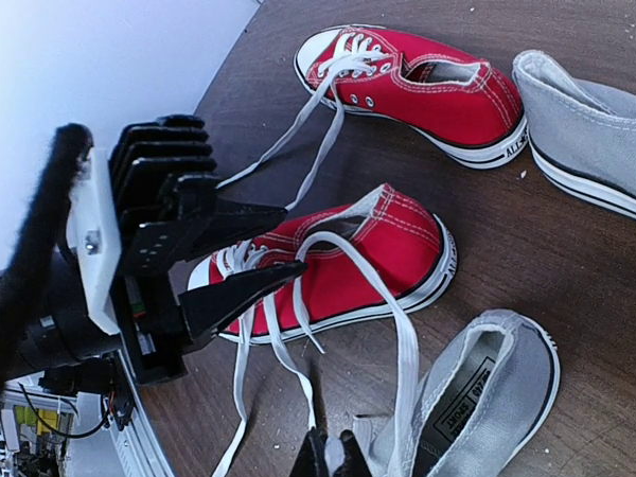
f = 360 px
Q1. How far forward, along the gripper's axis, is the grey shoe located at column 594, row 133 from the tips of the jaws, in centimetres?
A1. 7.1 cm

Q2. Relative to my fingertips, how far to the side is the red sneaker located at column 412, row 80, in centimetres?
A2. Right by 5.3 cm

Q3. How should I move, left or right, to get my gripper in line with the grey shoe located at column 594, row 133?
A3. Right

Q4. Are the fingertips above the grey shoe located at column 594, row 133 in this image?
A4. No

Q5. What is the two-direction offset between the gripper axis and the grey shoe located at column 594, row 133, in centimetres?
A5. Right by 11.6 cm; up by 8.6 cm

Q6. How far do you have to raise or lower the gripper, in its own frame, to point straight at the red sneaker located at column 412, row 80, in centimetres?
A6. Up by 10.4 cm

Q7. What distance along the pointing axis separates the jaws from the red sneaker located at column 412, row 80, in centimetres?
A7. 17.1 cm

